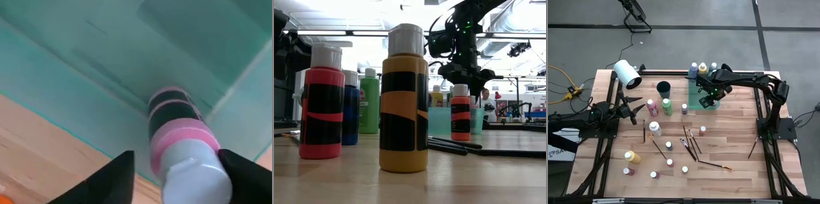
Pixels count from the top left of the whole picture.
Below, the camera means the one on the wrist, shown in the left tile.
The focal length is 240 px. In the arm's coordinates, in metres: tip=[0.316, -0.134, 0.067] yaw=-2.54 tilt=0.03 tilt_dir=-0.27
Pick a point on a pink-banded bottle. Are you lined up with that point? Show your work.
Pink-banded bottle: at (183, 161)
Going straight down, the gripper lands at: (180, 157)
Error right in the picture ≈ -0.002 m
Error up in the picture ≈ 0.012 m
Picture right, in the arm's axes = (cos(yaw), sin(yaw)) = (cos(-2.54), sin(-2.54)) = (-0.824, -0.566)
Picture up, in the arm's axes = (-sin(yaw), cos(yaw)) = (0.566, -0.824)
Move = error right · picture right + error up · picture up = -0.002 · (-0.824, -0.566) + 0.012 · (0.566, -0.824) = (0.008, -0.009) m
New position = tip + move = (0.316, -0.134) + (0.008, -0.009) = (0.324, -0.143) m
Distance to move = √(0.008² + (-0.009)²) = 0.012 m
Lined up (within 0.02 m)? 0.012 < 0.02, so yes
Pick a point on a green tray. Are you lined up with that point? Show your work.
Green tray: at (65, 51)
Going straight down, the gripper lands at: (180, 157)
Error right in the picture ≈ -0.076 m
Error up in the picture ≈ 0.041 m
Picture right, in the arm's axes = (cos(yaw), sin(yaw)) = (cos(-2.54), sin(-2.54)) = (-0.824, -0.566)
Picture up, in the arm's axes = (-sin(yaw), cos(yaw)) = (0.566, -0.824)
Move = error right · picture right + error up · picture up = -0.076 · (-0.824, -0.566) + 0.041 · (0.566, -0.824) = (0.086, 0.009) m
New position = tip + move = (0.316, -0.134) + (0.086, 0.009) = (0.402, -0.125) m
Distance to move = √(0.086² + 0.009²) = 0.086 m
Lined up (within 0.02 m)? 0.086 ≥ 0.02, so no
